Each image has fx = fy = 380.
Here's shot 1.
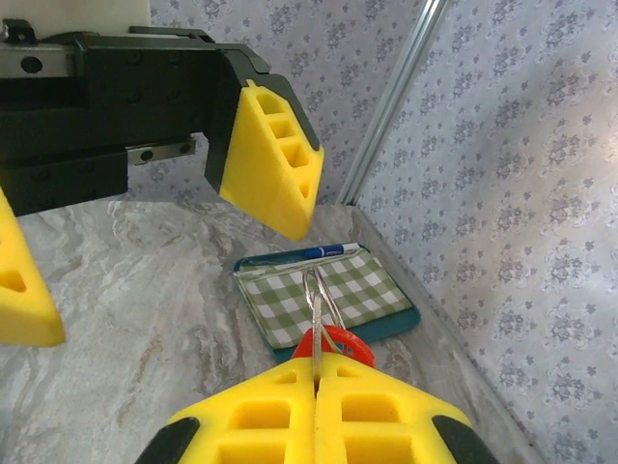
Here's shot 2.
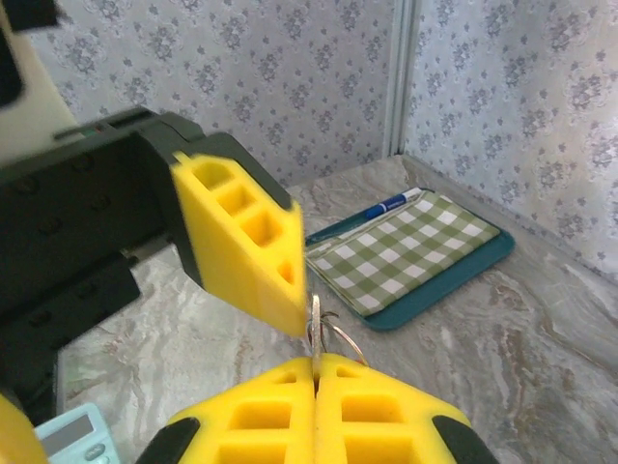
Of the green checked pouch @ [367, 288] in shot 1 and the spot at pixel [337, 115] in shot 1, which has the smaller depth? The green checked pouch @ [367, 288] in shot 1.
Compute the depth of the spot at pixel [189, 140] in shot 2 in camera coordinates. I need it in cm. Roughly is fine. Approx. 12 cm.
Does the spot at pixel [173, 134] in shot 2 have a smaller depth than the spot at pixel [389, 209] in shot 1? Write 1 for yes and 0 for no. 1
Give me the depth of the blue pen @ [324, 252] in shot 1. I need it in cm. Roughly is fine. Approx. 74 cm.
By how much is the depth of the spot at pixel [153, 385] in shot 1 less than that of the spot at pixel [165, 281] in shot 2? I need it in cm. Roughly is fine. 12 cm.
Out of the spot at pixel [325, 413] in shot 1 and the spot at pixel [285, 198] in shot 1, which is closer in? The spot at pixel [325, 413] in shot 1.
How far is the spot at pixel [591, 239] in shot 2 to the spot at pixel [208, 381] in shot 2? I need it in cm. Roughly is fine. Approx. 59 cm.
